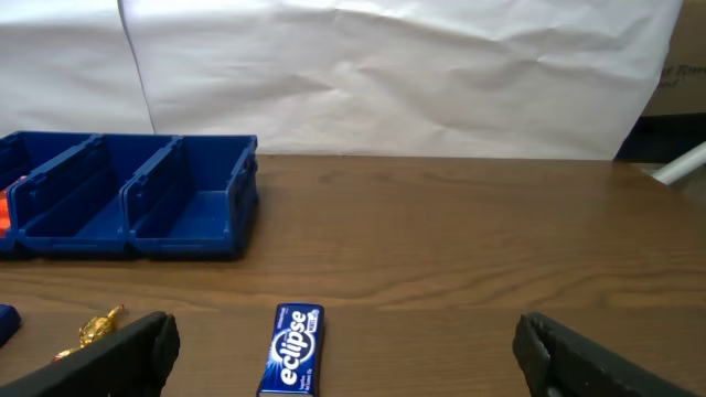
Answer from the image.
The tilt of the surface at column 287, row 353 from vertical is 88°.
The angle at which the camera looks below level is 30°.
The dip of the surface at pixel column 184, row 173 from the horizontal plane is 88°.
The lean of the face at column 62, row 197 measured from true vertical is 1°.
